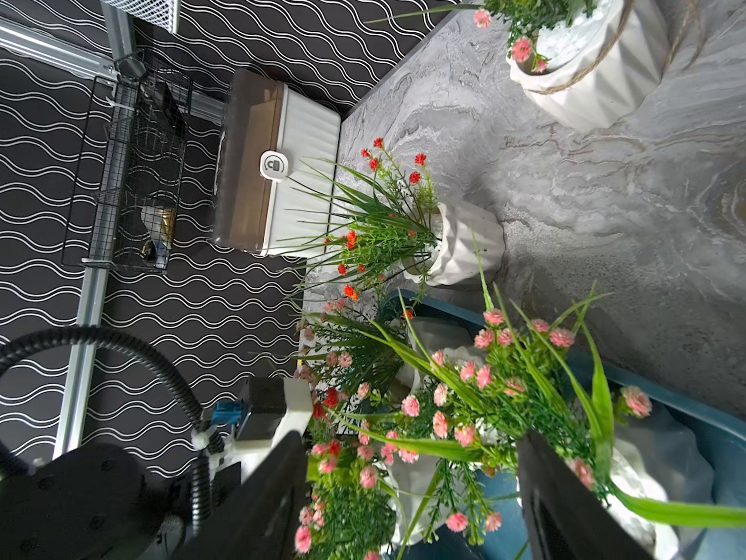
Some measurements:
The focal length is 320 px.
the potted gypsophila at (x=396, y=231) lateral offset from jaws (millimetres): left 17
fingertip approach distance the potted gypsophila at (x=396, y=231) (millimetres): 186
